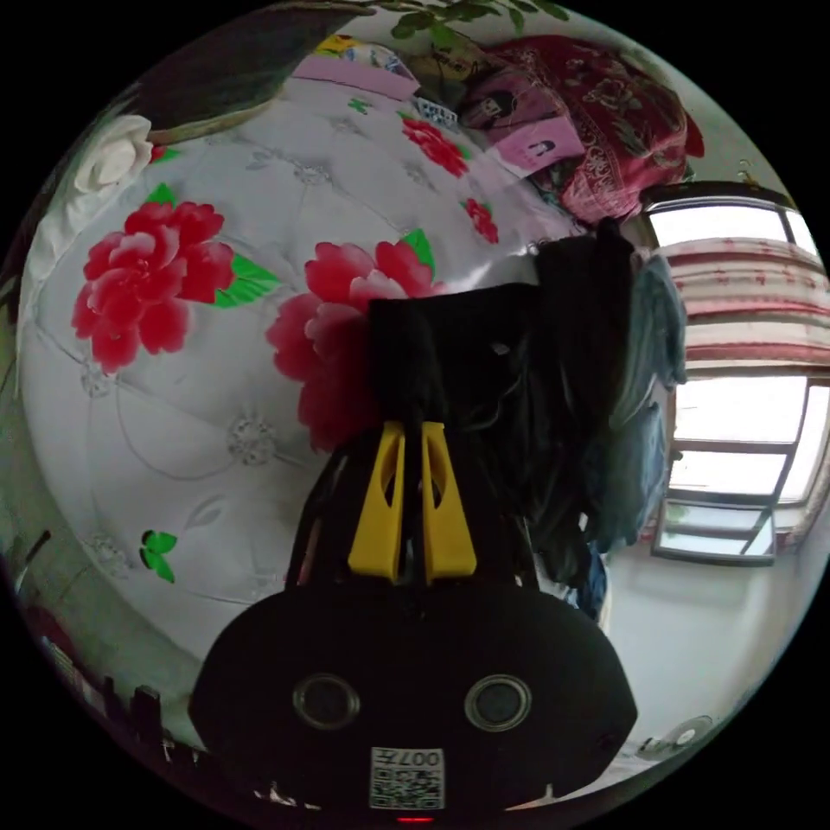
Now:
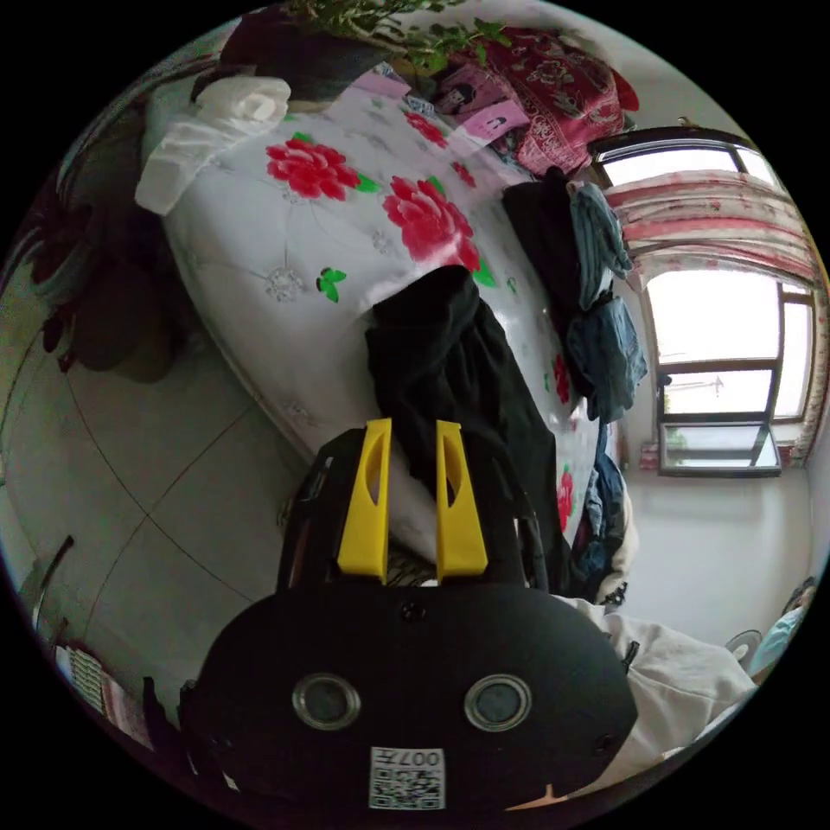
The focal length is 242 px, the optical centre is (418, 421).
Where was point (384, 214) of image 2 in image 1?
[263, 354]
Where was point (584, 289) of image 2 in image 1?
[620, 402]
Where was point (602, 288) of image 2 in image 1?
[642, 403]
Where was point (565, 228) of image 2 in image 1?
[617, 319]
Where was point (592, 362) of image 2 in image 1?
[605, 491]
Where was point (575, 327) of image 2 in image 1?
[596, 448]
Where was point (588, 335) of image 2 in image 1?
[609, 461]
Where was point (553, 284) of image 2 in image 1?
[582, 386]
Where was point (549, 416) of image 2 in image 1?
hidden
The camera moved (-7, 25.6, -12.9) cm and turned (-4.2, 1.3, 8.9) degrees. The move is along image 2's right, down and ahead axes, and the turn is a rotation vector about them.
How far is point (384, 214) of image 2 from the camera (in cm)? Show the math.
In image 1: (263, 354)
Lens distortion: too large to triangulate
Depth by eye ≈ 27.1 cm
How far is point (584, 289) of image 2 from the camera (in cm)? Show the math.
In image 1: (620, 402)
Lens distortion: too large to triangulate
Depth by eye ≈ 55.9 cm
